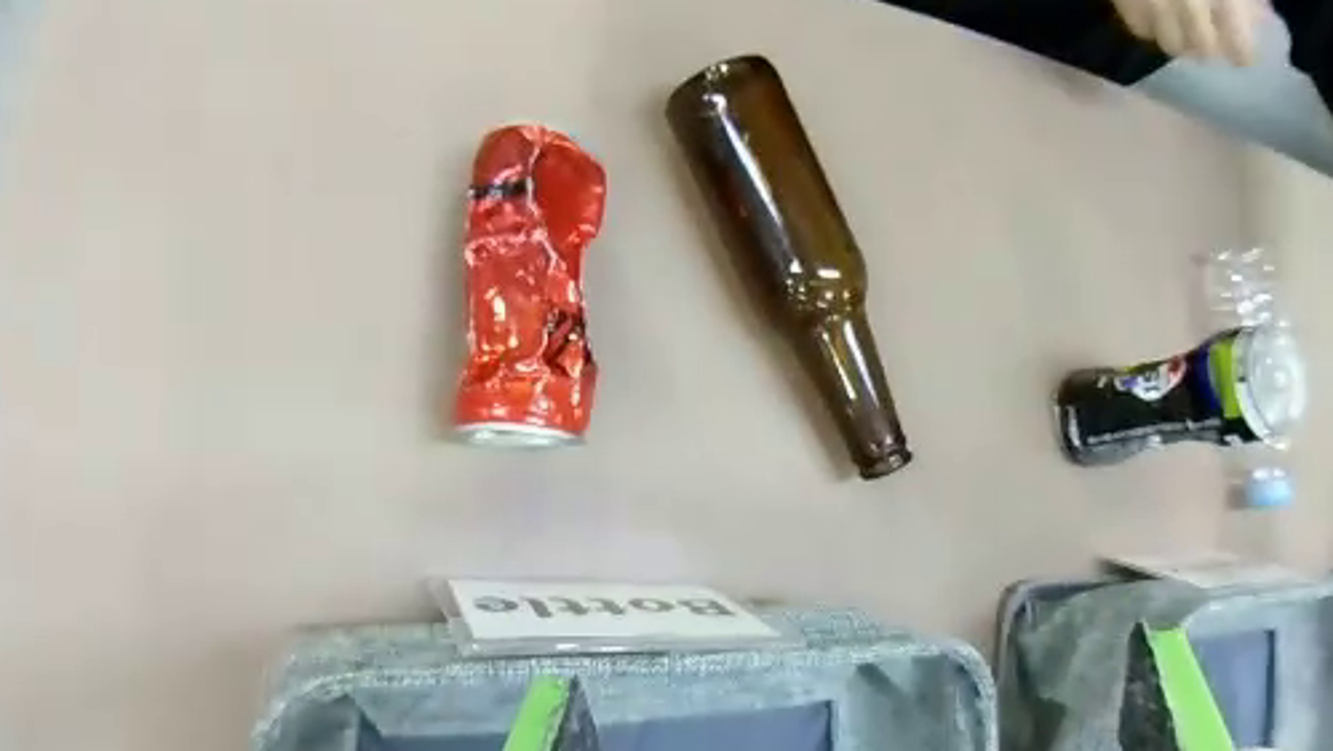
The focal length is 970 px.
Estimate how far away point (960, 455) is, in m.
0.475
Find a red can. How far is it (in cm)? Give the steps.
Location: (535, 196)
Opposite edges: (468, 283), (580, 289)
Apparent size = √((580 − 468)² + (289 − 283)²) = 112 px
Physical size ≈ 4.3 cm
Depth = focal length × physical size / apparent size = 970 × 4.3 / 112 = 37.2 cm
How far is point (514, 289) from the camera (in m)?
0.353
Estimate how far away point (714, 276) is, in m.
0.434
